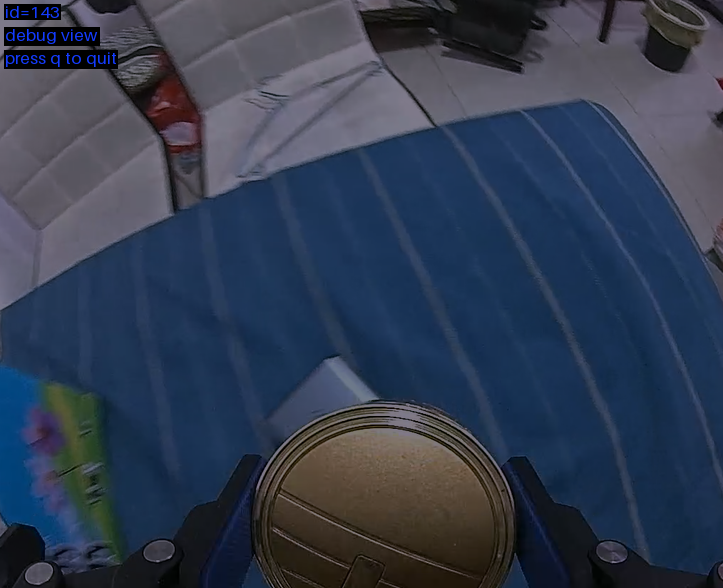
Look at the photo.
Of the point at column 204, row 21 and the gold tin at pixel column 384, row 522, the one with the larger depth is the point at column 204, row 21.
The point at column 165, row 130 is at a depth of 1.321 metres.
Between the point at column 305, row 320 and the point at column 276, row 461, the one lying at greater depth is the point at column 305, row 320.
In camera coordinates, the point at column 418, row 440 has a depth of 0.091 metres.
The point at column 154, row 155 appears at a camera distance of 0.866 metres.
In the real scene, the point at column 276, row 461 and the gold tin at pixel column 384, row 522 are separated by 0.028 metres, point to point.
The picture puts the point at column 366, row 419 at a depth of 0.093 metres.
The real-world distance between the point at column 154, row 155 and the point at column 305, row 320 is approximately 0.797 metres.
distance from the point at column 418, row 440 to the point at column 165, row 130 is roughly 1.529 metres
